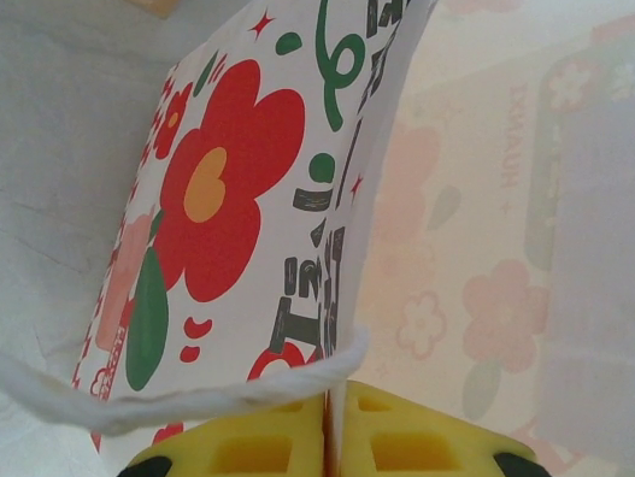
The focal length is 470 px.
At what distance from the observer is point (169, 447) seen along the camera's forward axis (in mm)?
67

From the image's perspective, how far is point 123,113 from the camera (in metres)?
0.311

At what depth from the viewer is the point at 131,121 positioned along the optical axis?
314 millimetres

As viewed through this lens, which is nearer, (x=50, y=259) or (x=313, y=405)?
(x=313, y=405)

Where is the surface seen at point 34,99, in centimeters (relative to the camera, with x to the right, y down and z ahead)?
(-17.0, -8.4, 28.2)

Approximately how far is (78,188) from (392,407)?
0.903ft

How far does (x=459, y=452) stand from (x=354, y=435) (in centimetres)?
1.5

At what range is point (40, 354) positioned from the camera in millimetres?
277

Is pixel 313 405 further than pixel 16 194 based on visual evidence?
No

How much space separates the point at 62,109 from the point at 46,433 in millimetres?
193

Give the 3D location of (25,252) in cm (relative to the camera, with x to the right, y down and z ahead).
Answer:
(-16.9, 0.8, 27.6)

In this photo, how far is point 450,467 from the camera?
0.211ft

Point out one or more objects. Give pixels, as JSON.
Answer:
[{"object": "string handle", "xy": [190, 404]}, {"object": "bag wall", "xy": [248, 177]}]

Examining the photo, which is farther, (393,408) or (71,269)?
(71,269)

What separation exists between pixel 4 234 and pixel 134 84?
4.87 inches

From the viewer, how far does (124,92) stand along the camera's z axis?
1.024 ft

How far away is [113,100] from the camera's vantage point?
30.8cm

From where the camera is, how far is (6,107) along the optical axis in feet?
0.900
